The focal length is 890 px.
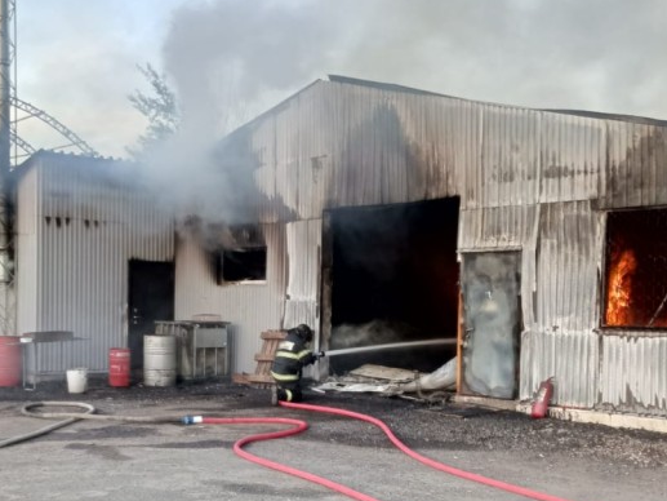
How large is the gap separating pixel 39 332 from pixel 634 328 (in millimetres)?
9566

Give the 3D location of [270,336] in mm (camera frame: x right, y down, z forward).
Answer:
(-1076, 1458, 15041)

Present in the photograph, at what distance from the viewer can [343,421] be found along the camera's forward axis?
11.2 metres

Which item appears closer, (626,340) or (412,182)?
(626,340)

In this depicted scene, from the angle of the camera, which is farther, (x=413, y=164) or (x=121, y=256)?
(x=121, y=256)

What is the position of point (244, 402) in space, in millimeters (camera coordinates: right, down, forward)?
(-1307, 2223, 12919)

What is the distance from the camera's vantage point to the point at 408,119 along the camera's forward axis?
45.1 ft

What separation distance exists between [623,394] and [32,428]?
7.03m

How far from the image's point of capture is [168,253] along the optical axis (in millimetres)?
17500

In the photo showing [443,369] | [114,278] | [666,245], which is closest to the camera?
[666,245]

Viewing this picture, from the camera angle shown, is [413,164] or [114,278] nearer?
[413,164]

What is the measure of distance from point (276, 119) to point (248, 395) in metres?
4.93

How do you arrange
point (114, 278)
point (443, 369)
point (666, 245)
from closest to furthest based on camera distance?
point (666, 245) < point (443, 369) < point (114, 278)

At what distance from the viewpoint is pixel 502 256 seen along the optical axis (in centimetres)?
1245

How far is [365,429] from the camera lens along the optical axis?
10.5 meters

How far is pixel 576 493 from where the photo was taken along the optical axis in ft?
24.0

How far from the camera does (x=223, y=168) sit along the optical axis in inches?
643

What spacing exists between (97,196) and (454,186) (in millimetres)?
7018

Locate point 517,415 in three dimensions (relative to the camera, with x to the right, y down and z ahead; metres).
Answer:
(2.43, 2.18, 11.83)

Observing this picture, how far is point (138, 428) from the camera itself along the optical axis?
10.3m

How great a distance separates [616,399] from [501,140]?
3856 mm

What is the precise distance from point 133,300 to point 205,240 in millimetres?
1839

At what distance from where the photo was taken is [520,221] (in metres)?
12.2
